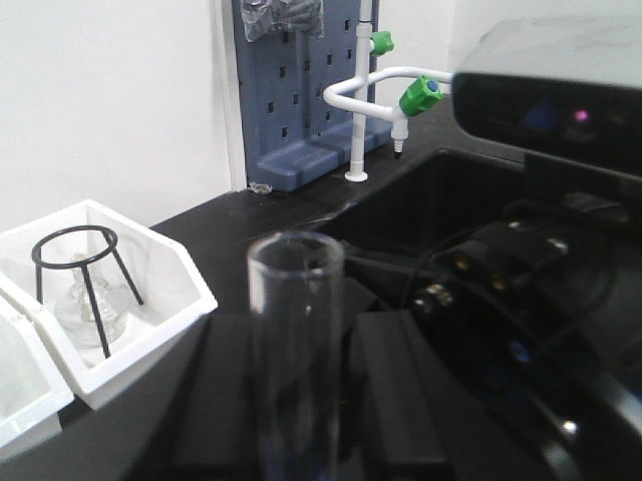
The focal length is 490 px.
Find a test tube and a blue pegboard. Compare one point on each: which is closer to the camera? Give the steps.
Test tube: at (297, 341), depth ≈ 9.6 cm
Blue pegboard: at (302, 91), depth ≈ 93.7 cm
Comparison: 9.6 < 93.7
Closer: test tube
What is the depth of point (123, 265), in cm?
57.0
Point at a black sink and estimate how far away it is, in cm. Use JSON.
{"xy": [440, 200], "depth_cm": 110.9}
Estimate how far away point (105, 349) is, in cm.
50.2
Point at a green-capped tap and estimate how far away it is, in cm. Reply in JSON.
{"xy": [419, 96], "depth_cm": 65.4}
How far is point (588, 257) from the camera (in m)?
0.156
